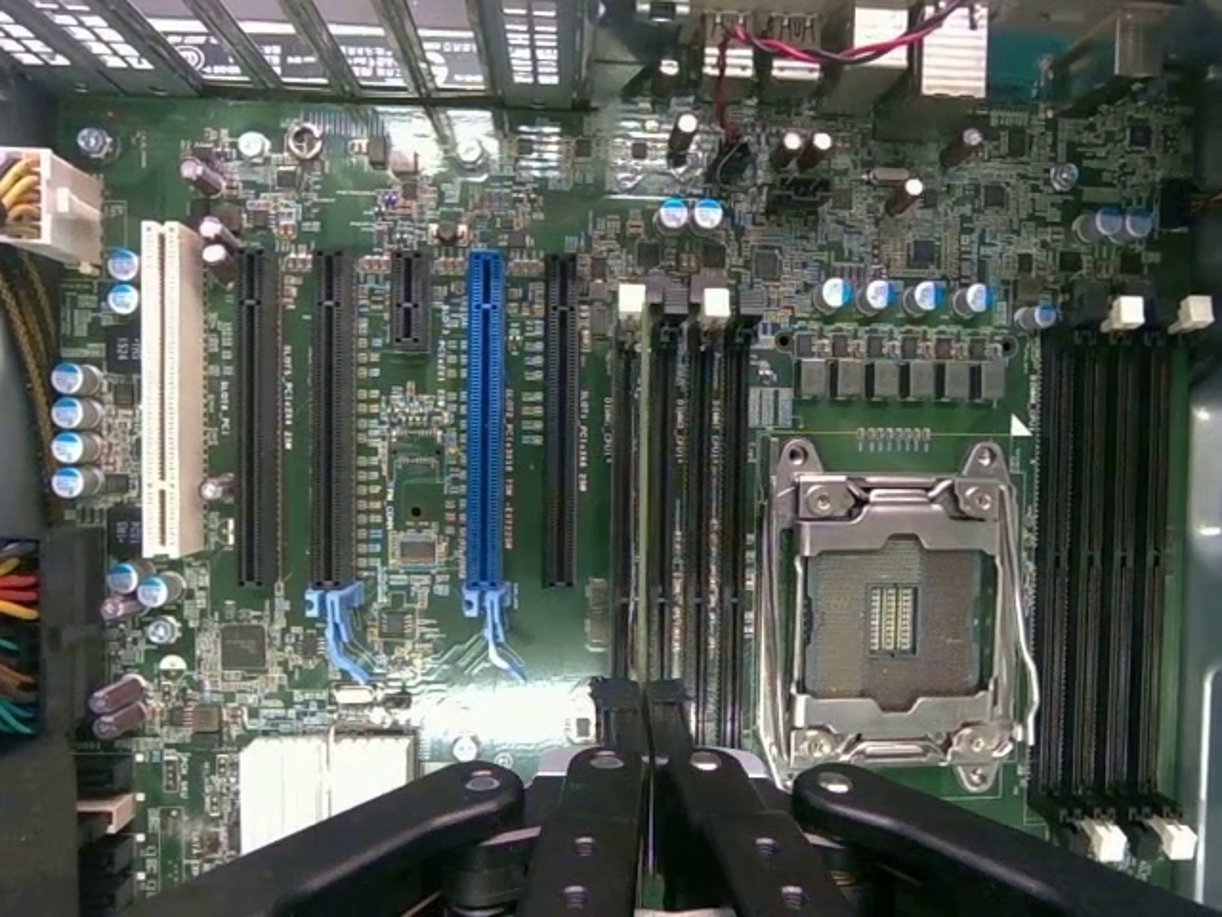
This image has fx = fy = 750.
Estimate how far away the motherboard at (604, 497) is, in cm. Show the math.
True span: about 27.3 cm
Edges: (63, 497), (1049, 497)
Span in pixels = 1049 - 63 = 986 px
Distance = focal length * true span / span in pixels = 750 * 27.3 / 986 = 20.8 cm
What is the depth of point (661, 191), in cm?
21.1
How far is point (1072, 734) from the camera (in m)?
0.218
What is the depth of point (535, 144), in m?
0.208
